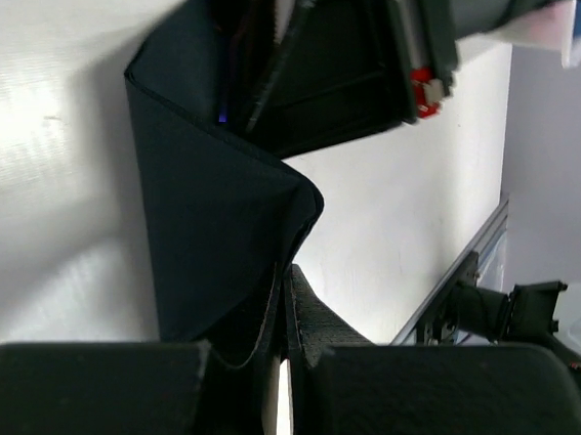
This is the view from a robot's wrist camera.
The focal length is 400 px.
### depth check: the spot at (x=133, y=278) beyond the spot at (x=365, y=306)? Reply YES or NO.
NO

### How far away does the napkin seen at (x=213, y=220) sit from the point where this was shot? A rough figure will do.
About 6in.

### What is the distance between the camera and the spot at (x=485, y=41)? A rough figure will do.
Depth: 20in.

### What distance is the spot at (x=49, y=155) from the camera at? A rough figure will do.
Around 6in.

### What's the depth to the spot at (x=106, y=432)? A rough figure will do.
Its depth is about 1in.

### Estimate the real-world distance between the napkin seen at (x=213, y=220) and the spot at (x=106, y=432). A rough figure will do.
It comes to 5in.

